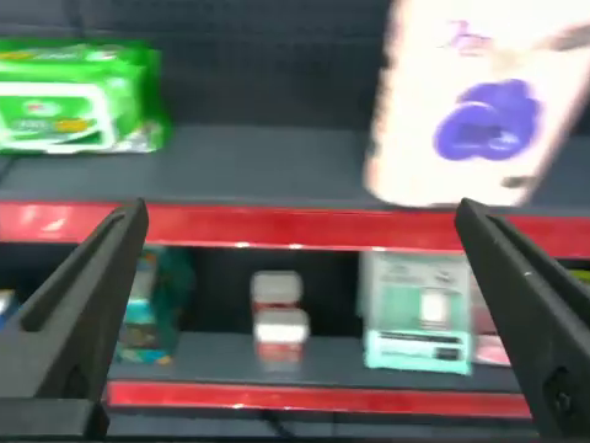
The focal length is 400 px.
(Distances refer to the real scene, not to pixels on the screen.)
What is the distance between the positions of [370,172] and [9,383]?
1.176ft

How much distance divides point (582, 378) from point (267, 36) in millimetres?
562

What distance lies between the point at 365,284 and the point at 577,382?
0.656 metres

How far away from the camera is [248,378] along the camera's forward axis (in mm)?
654

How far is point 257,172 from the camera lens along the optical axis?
16.16 inches

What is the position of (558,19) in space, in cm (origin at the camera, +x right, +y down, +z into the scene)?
(18.0, -13.8, 28.7)

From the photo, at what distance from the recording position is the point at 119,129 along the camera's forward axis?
396mm

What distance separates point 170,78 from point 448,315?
22.98 inches

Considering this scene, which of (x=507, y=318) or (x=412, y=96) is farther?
(x=412, y=96)

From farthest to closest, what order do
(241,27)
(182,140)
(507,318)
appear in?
(241,27), (182,140), (507,318)

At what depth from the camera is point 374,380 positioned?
0.671 m

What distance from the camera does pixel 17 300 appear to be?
1.964 ft

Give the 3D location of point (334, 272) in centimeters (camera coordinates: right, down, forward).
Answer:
(8.1, 10.4, 82.1)

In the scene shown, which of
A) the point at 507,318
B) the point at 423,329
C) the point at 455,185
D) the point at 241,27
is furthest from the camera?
the point at 423,329

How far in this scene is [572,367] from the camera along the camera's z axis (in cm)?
8.2

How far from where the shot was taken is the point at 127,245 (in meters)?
0.114

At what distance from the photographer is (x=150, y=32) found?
55.0 cm

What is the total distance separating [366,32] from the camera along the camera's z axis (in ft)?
1.823

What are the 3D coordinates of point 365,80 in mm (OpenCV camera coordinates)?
(99, -196, 572)

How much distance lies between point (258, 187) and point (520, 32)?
0.784 ft

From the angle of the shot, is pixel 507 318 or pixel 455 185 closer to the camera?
pixel 507 318

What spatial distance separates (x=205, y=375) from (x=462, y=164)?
0.512 m

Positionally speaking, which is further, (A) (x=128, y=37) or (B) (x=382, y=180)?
(A) (x=128, y=37)
